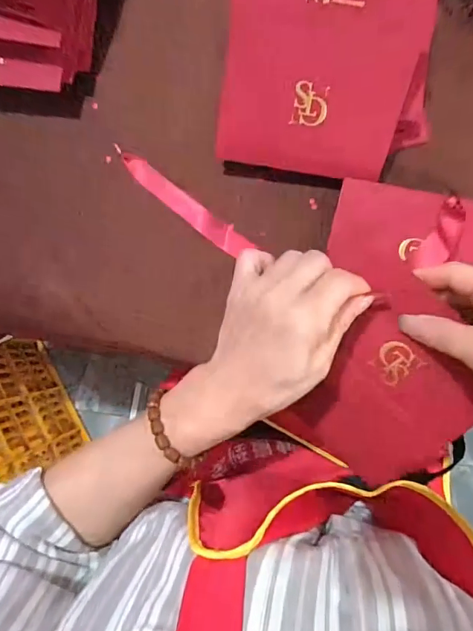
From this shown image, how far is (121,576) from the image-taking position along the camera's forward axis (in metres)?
0.215

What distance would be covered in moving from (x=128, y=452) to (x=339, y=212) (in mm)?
245

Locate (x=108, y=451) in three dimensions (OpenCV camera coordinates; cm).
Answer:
(-8.2, 8.7, 26.8)

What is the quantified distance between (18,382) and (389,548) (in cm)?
75.9

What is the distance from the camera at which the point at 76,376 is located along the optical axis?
3.018ft

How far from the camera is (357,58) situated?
310 millimetres

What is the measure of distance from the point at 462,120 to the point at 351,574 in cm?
36.8

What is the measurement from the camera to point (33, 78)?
1.176 feet

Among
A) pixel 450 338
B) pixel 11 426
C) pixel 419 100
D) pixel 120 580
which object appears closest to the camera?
pixel 120 580

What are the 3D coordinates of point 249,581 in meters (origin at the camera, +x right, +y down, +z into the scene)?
(0.006, 0.114, 0.178)

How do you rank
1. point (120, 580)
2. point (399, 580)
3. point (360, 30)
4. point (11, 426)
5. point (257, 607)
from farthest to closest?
point (11, 426), point (360, 30), point (120, 580), point (399, 580), point (257, 607)

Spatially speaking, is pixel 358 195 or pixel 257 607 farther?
pixel 358 195

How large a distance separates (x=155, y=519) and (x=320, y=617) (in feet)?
0.387

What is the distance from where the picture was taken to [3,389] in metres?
0.740

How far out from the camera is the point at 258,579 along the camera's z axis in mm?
179

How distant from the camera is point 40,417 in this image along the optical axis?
0.804 metres

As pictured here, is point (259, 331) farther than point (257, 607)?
Yes

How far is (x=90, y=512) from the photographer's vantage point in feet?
0.886

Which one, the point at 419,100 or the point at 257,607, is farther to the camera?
the point at 419,100

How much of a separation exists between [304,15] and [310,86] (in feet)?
0.150

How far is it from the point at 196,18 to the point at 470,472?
35.16 inches

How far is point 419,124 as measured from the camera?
0.341m

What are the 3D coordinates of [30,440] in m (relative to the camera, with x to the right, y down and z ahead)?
(-0.369, 0.225, 0.746)
